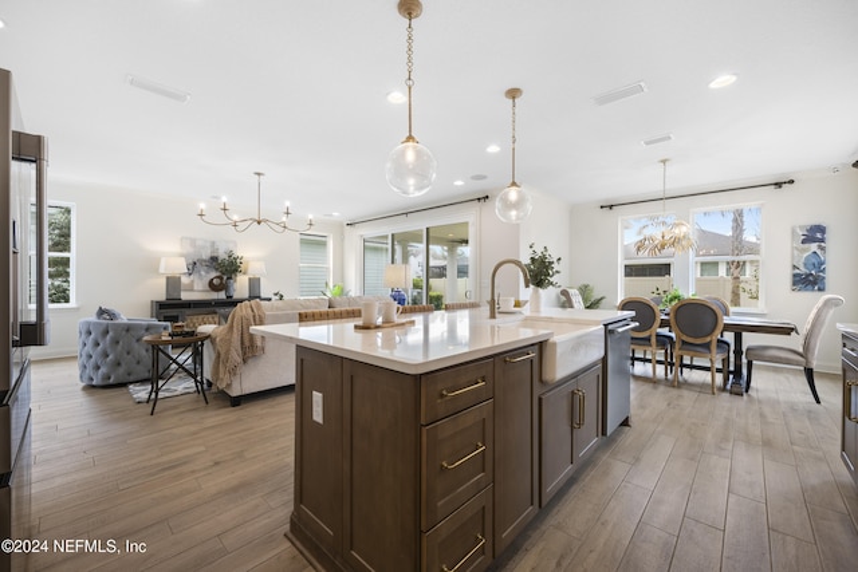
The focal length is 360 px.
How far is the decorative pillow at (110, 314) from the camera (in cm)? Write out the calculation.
Endpoints: (95, 311), (126, 318)
True span: about 35.0 cm
Span in the image = sqrt((126 - 95)^2 + (318 - 311)^2) = 32 px
Distance = focal length * true span / span in the image = 360 * 35.0 / 32 = 393.8 cm
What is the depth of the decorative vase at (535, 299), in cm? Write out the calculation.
Endpoints: (535, 286), (535, 312)
True span: about 21.0 cm
Span in the image = 312 - 286 = 26 px
Distance = focal length * true span / span in the image = 360 * 21.0 / 26 = 290.8 cm
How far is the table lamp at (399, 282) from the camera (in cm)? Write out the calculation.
Endpoints: (400, 263), (400, 306)
True span: about 38.0 cm
Span in the image = 306 - 263 = 43 px
Distance = focal length * true span / span in the image = 360 * 38.0 / 43 = 318.1 cm
